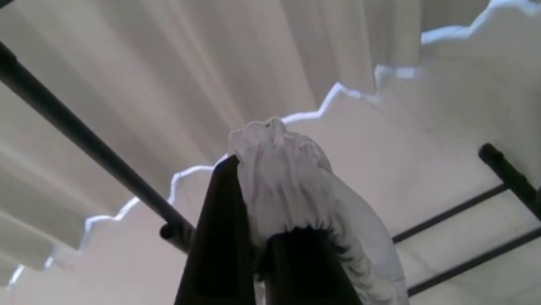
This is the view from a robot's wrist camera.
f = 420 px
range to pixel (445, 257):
1.165 meters
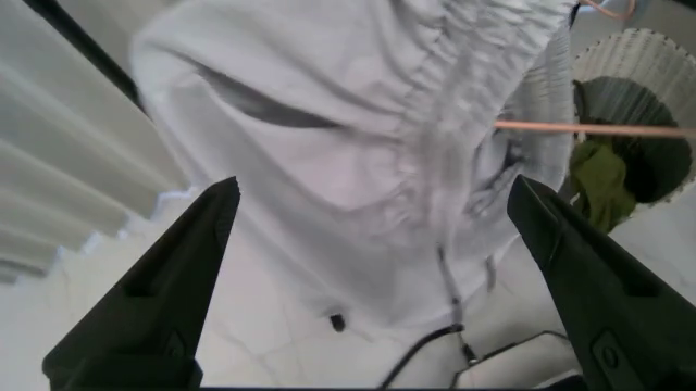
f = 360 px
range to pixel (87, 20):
0.894 meters
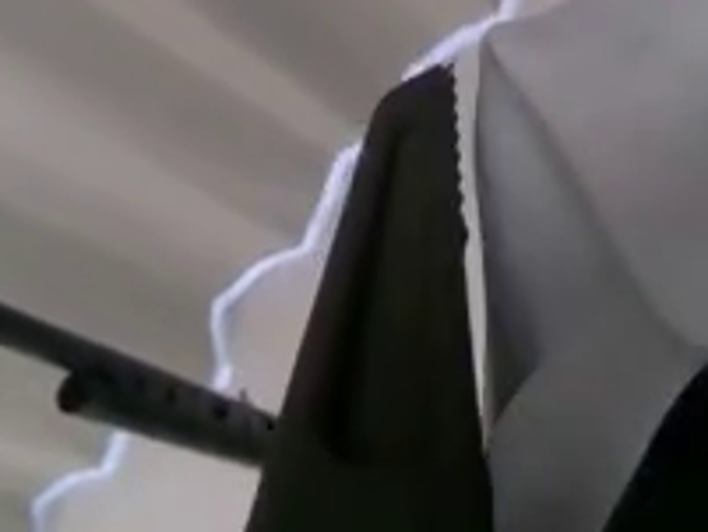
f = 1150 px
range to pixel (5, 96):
1.223 meters
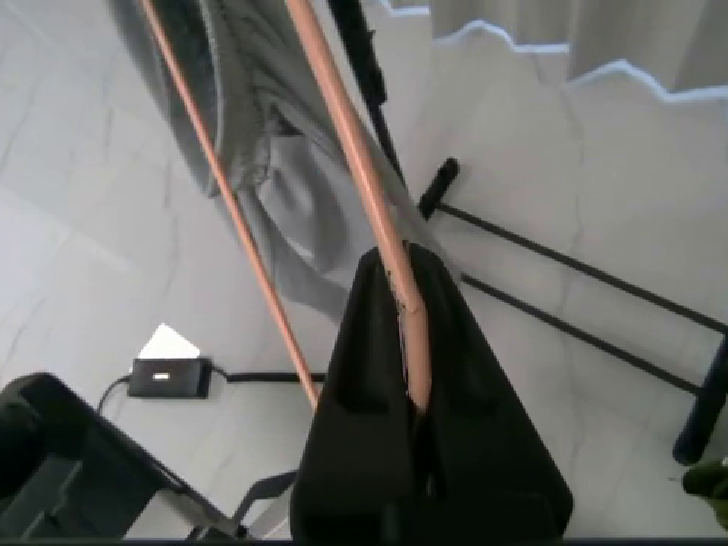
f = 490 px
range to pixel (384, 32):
1.531 meters
